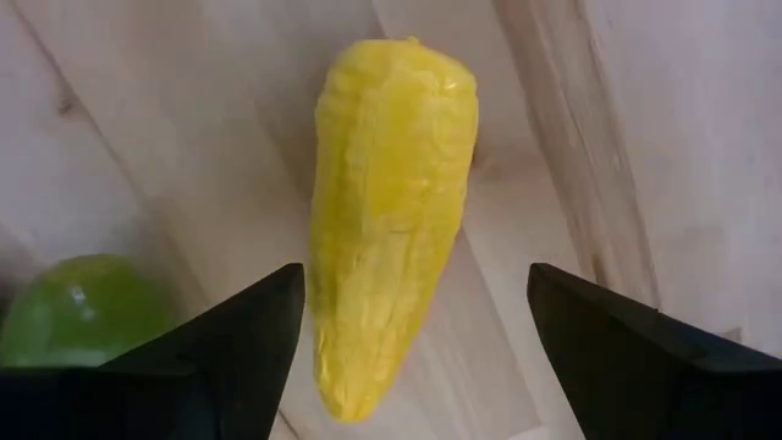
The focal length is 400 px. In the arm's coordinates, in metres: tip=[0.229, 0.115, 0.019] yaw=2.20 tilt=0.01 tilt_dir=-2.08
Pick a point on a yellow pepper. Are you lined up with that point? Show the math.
Yellow pepper: pixel (390, 220)
Where the gripper would land: (425, 284)
Offset right in the image ≈ -0.010 m
Offset up in the image ≈ 0.023 m
Image right, in the arm's axes = (cos(yaw), sin(yaw)) = (cos(2.20), sin(2.20)) = (-0.589, 0.808)
Image up, in the arm's axes = (-sin(yaw), cos(yaw)) = (-0.808, -0.589)
Move = offset right × image right + offset up × image up = -0.010 × (-0.589, 0.808) + 0.023 × (-0.808, -0.589) = (-0.013, -0.022) m
New position = tip + move = (0.229, 0.115) + (-0.013, -0.022) = (0.216, 0.093) m
Distance to move = √((-0.013)² + (-0.022)²) = 0.026 m
Lined up (within 0.02 m)? 0.026 ≥ 0.02, so no
